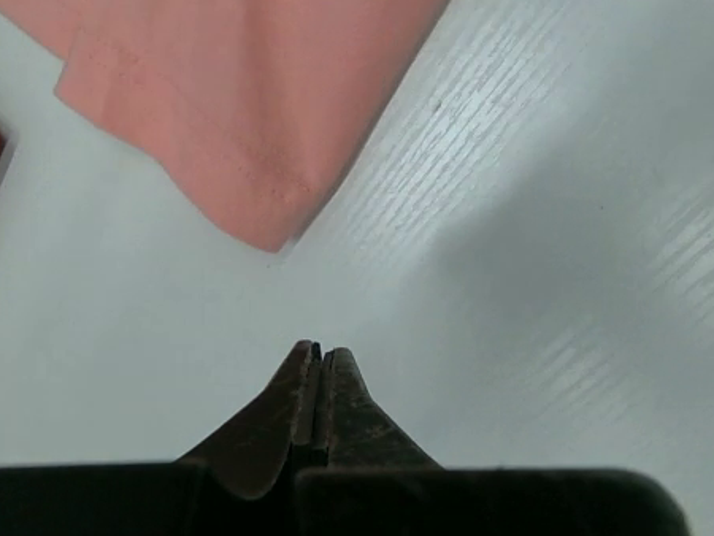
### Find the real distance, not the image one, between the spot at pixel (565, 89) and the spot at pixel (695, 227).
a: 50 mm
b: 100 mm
a

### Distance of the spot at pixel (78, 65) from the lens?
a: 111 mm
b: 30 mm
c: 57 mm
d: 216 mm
d

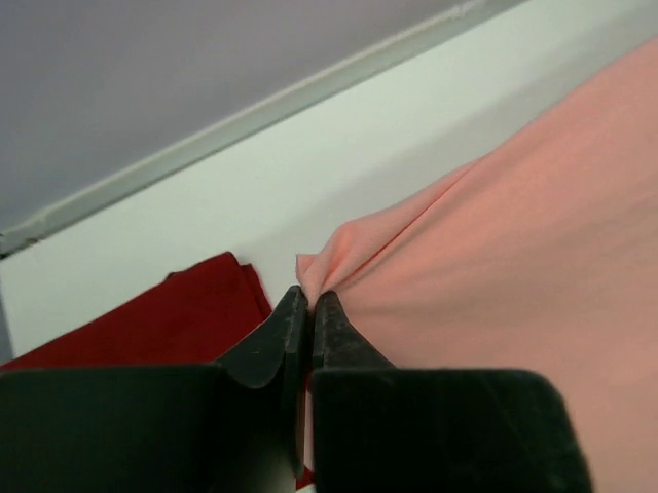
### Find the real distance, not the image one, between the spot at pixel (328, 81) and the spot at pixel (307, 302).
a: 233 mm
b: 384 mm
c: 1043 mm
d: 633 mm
b

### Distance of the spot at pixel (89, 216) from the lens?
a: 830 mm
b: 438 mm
b

